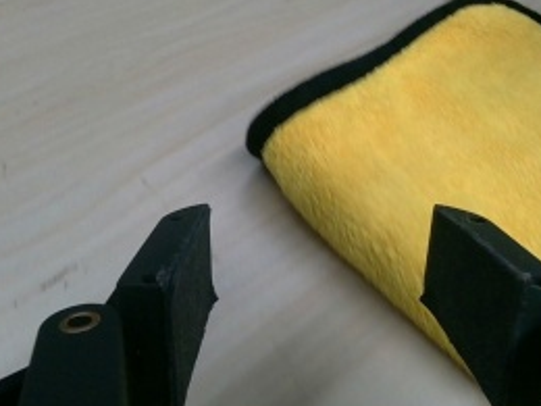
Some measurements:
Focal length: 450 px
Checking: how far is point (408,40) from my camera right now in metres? About 0.215m from the camera.
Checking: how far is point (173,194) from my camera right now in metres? About 0.168m from the camera.
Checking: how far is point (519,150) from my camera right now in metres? About 0.185m from the camera.
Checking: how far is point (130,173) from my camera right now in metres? About 0.172m from the camera.
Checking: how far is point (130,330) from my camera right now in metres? About 0.071m from the camera.
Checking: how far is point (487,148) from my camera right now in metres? About 0.184m from the camera.
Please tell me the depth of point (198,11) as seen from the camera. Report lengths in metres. 0.234m from the camera.
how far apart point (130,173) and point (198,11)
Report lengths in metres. Roughly 0.108m.
